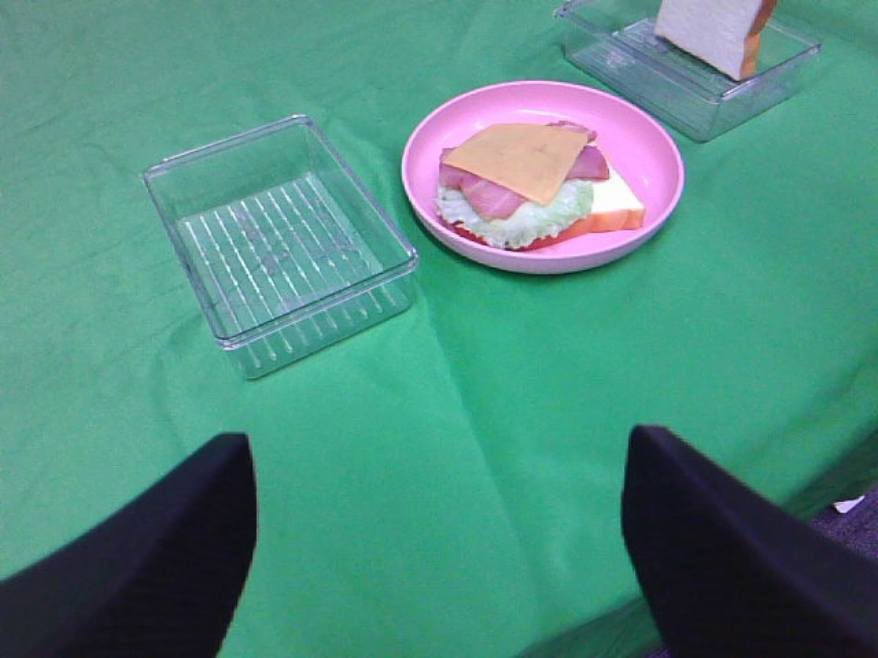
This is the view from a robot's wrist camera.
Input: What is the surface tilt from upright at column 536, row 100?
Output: 37 degrees
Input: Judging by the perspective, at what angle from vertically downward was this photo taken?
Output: 38 degrees
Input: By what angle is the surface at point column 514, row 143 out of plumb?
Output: 87 degrees
